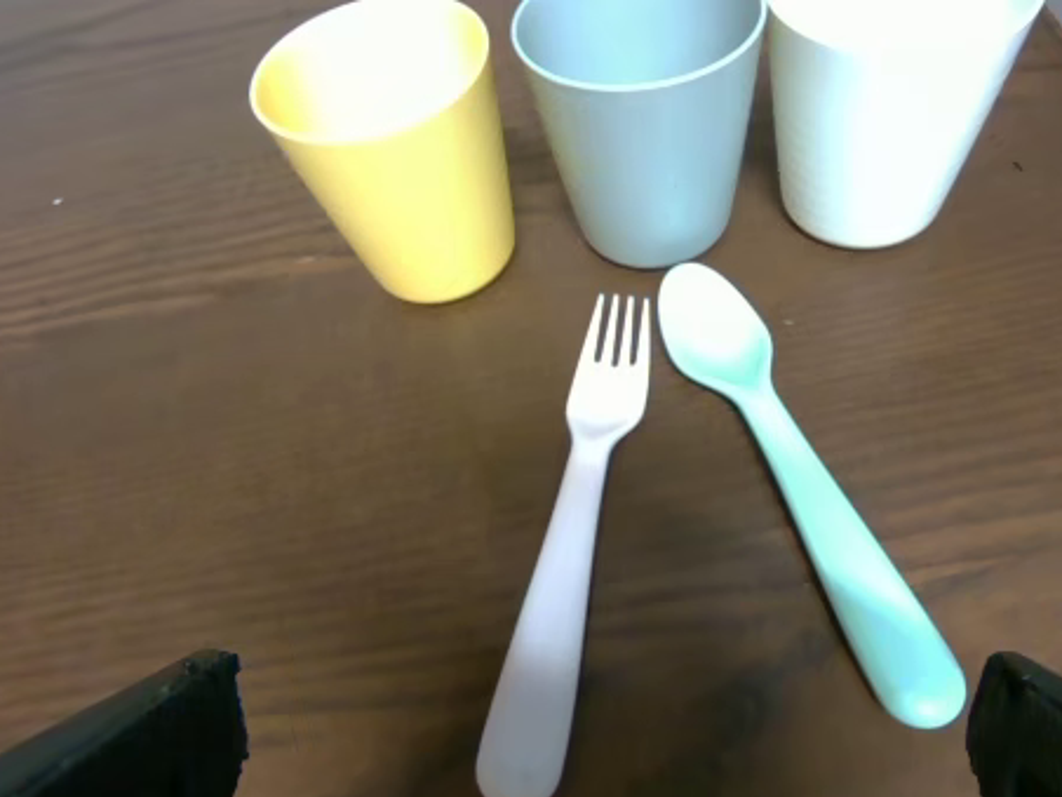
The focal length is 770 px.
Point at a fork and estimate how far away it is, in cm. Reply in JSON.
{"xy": [525, 741], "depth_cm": 19.5}
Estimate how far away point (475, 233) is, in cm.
26.4
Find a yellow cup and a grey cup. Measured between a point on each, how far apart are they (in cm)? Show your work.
Yellow cup: pixel (372, 90), depth: about 26.7 cm
Grey cup: pixel (640, 62), depth: about 27.4 cm
Gap in the image plane: about 9.5 cm
Depth gap = 27.4 - 26.7 = 0.7 cm
Total distance = sqrt(gap in the image plane^2 + depth gap^2) = sqrt(9.5^2 + 0.7^2) = 9.5 cm
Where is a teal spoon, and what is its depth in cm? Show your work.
Location: (717, 339)
Edge pixels: (673, 268), (948, 722)
Size in the image = sqrt((948 - 673)^2 + (722 - 268)^2) = 531 px
Real size: about 16.5 cm
Depth = focal length * real size / size in the image = 770 * 16.5 / 531 = 23.9 cm
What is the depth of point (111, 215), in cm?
34.7
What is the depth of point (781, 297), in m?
0.269
